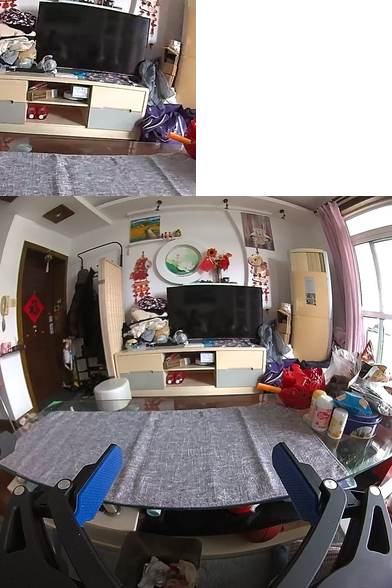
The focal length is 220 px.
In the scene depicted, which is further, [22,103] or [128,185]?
[22,103]

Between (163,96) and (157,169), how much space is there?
148.8 centimetres

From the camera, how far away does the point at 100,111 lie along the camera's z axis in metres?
1.829

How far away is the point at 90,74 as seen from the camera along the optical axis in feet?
6.654

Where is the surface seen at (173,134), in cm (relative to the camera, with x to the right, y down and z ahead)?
(26.8, 12.1, 75.5)

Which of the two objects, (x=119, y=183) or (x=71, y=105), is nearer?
(x=119, y=183)

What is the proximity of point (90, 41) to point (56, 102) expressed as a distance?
715mm

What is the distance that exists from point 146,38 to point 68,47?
79.7 cm

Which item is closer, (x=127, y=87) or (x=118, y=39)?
(x=127, y=87)

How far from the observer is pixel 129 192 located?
0.504m

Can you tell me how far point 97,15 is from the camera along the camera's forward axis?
208.4cm

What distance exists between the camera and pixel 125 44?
2190mm

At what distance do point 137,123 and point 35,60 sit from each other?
106.4 centimetres

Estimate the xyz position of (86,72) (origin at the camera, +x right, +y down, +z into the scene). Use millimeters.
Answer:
(-99, -236, 2079)

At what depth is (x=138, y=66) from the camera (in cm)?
225.2

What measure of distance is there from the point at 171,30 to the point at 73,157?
2.181 metres

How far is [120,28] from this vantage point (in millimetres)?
2155

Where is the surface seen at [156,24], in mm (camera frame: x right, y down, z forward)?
(652, -823, 2334)

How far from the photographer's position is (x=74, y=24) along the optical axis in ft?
6.686

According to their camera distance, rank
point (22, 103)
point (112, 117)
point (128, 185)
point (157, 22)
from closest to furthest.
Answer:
point (128, 185) → point (22, 103) → point (112, 117) → point (157, 22)

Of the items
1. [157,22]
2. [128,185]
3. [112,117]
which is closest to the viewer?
[128,185]

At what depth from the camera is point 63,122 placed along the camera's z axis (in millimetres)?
1843

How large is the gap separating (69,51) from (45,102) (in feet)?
1.914
